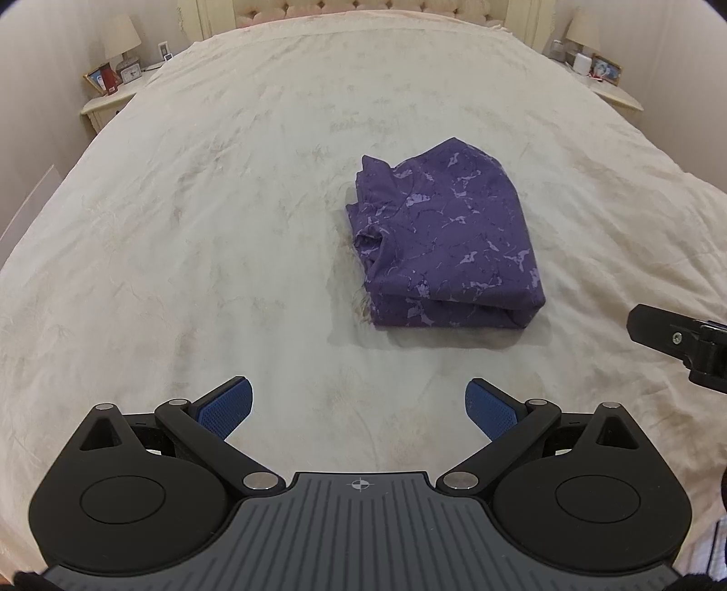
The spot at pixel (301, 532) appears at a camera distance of 51mm.
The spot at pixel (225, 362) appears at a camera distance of 314mm.
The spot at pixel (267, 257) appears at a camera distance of 379mm.
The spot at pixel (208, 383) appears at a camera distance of 300mm.
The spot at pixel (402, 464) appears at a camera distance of 270mm.
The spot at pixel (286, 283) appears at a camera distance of 361mm.
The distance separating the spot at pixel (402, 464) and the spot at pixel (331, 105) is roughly 622mm.
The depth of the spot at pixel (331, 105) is 581mm.
